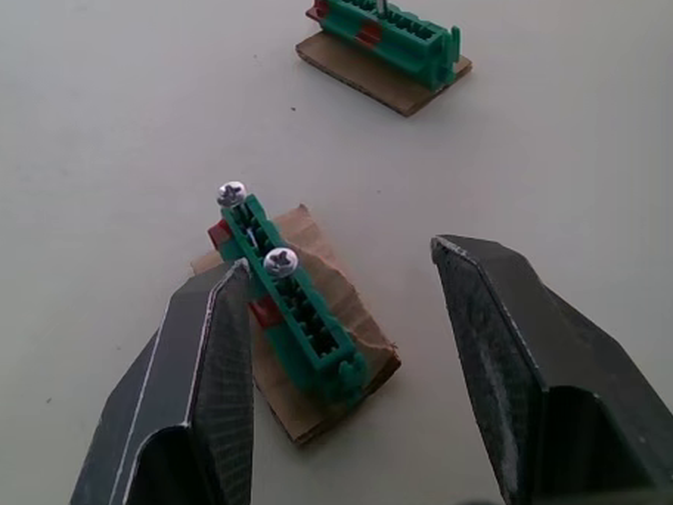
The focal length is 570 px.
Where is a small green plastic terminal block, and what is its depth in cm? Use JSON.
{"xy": [318, 353], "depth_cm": 10.3}
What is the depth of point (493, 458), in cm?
7.8
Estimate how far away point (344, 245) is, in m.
0.14
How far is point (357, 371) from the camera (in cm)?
10.2
